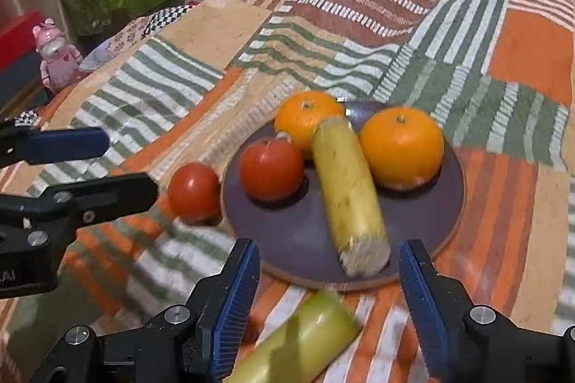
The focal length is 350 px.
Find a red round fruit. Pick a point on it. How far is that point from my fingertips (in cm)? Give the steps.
Where the fingertips would meet: pixel (329, 259), depth: about 12.9 cm
Red round fruit: pixel (272, 168), depth: about 25.1 cm
Forward = object depth - fingertip depth = 25.1 - 12.9 = 12.2 cm
Right of the fingertips: about -4.0 cm
Down from the fingertips: about -3.3 cm
Straight-line distance = sqrt(forward^2 + right^2 + down^2) = sqrt(12.2^2 + (-4.0)^2 + (-3.3)^2) = 13.3 cm
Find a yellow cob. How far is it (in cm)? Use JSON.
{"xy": [349, 197], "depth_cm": 21.5}
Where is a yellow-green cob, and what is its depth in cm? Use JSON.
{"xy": [280, 365], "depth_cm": 15.9}
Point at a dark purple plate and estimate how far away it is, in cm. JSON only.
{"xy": [292, 235], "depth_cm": 25.0}
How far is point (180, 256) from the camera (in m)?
0.238
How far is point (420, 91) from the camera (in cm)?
36.8
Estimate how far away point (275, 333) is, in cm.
17.3
